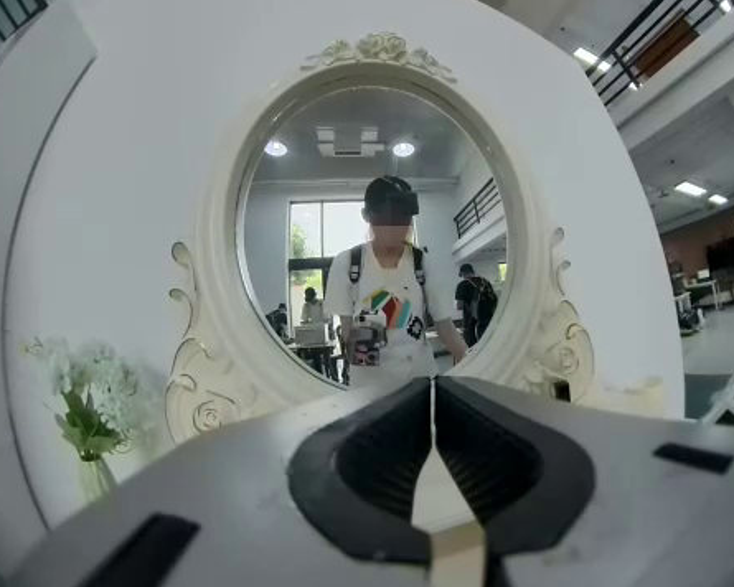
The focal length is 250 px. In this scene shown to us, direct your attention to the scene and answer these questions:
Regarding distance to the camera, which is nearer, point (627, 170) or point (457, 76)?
point (457, 76)

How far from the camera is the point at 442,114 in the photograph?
1.323 feet

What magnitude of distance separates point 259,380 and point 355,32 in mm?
679

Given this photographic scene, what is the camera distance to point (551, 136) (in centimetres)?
40.5

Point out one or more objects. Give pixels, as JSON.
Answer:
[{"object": "oval mirror", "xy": [376, 241]}, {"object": "flowers", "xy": [91, 396]}]

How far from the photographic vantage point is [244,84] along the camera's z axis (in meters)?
0.352

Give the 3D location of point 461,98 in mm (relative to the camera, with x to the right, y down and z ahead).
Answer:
(164, -375, 360)

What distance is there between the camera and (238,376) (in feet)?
1.022

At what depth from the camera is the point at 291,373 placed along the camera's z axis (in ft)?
1.058

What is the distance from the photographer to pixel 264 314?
0.352 m

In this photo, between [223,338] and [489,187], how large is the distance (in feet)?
1.586

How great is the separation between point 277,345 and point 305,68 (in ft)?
1.528

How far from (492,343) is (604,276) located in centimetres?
33.0

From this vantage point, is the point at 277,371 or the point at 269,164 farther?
the point at 269,164

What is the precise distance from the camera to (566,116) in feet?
1.432

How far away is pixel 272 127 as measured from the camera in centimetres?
37.6

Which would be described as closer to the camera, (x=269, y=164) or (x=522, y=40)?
(x=269, y=164)

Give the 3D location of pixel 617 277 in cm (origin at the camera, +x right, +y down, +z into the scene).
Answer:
(54.9, -1.4, 37.7)
